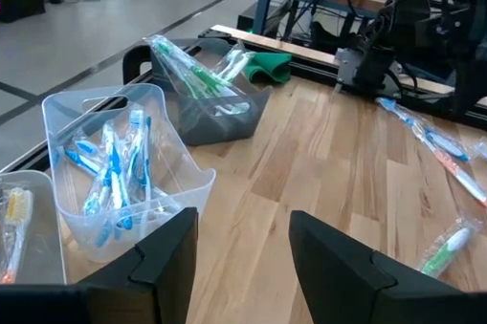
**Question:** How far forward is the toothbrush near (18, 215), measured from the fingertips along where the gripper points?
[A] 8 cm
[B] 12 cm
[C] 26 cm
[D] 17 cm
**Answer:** B

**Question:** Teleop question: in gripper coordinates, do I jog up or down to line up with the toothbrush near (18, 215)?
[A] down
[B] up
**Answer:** A

